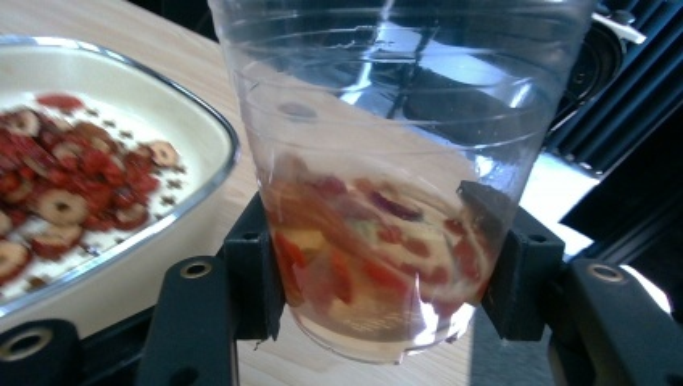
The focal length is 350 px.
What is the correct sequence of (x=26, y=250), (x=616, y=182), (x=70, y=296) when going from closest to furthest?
(x=70, y=296) → (x=26, y=250) → (x=616, y=182)

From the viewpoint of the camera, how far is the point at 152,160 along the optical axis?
0.172 m

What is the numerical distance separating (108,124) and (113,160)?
44 mm

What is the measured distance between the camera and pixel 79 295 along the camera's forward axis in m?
0.104

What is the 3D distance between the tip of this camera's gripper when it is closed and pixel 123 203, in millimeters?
104

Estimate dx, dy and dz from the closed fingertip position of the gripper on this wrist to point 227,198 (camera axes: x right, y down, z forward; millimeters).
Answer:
(-109, -1, 198)

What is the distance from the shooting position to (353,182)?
6.4 cm

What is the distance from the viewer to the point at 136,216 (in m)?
0.147

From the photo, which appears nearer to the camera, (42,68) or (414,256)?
(414,256)

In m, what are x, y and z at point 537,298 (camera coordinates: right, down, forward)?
(0.042, 0.023, 0.074)

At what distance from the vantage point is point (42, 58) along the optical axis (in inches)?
7.06

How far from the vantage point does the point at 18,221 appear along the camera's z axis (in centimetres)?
12.9

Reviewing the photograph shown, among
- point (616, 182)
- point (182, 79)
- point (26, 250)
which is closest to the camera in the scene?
point (26, 250)

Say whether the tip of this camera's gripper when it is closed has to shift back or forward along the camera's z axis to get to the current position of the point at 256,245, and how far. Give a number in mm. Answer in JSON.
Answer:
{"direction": "back", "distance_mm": 41}

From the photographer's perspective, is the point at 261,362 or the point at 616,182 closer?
the point at 261,362

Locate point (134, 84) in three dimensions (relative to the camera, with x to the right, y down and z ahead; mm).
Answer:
(-111, -58, 187)

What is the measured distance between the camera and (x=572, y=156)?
206.5cm

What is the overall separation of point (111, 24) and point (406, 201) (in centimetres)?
57.3

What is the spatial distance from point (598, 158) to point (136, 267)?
8.080ft

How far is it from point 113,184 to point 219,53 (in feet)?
1.357

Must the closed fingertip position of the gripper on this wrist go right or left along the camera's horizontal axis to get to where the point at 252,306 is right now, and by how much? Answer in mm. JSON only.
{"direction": "left", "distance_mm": 28}

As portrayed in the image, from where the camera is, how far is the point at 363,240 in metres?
0.069

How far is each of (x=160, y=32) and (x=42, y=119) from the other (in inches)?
16.88

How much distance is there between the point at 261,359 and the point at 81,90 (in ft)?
0.617

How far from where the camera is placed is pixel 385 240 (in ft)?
0.225

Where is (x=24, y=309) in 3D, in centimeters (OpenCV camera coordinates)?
(-8.4, 3.1, 9.2)

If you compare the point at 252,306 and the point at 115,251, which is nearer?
the point at 252,306
